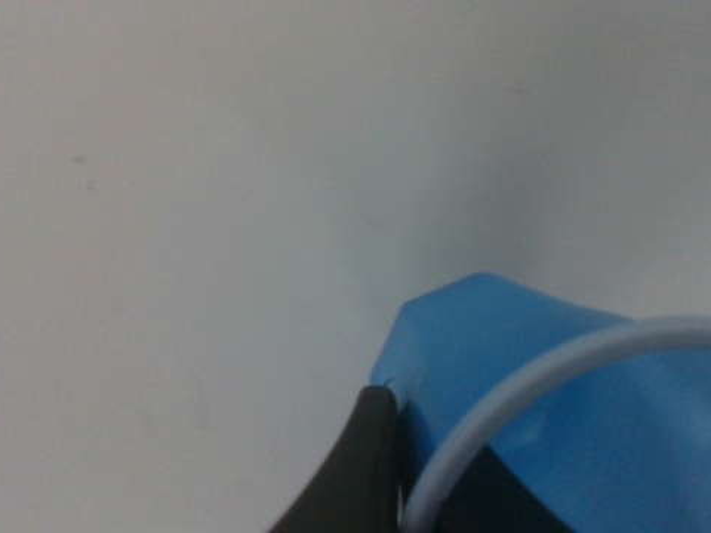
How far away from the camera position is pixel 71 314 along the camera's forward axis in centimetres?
18.7

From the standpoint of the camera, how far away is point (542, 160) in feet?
0.631

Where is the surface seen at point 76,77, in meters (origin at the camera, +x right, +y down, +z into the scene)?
(-0.073, -0.050, 0.182)

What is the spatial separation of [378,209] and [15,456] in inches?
4.74

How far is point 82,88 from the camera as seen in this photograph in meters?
0.182

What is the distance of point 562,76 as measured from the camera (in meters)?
0.190

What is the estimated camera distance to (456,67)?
0.188 m

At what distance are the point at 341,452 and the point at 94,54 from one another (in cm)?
13.8

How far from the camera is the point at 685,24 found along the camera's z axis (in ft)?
0.628

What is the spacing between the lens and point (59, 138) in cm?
18.3

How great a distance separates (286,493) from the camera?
19.5cm

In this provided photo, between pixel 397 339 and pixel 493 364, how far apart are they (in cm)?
2.8

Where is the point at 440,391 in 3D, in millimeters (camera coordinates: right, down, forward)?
(22, 33, 176)

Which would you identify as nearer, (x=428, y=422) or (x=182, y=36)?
(x=428, y=422)

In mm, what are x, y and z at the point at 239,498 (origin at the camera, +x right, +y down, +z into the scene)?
(-33, 66, 194)

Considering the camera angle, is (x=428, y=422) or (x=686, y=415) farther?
(x=686, y=415)

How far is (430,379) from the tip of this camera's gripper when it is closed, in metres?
0.064

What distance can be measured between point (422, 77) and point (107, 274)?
10.2cm

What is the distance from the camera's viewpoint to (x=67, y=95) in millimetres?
182

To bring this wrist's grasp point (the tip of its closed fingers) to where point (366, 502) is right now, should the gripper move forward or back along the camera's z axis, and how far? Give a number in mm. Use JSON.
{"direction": "back", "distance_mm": 39}

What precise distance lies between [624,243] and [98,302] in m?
0.151

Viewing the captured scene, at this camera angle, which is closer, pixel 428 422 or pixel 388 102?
pixel 428 422

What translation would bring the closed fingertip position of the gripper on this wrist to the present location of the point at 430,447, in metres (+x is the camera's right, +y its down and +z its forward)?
(0.000, -0.004, -0.025)

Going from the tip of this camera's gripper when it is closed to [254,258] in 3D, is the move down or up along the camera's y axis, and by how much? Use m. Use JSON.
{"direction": "up", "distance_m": 0.031}

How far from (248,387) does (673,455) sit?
0.391 ft
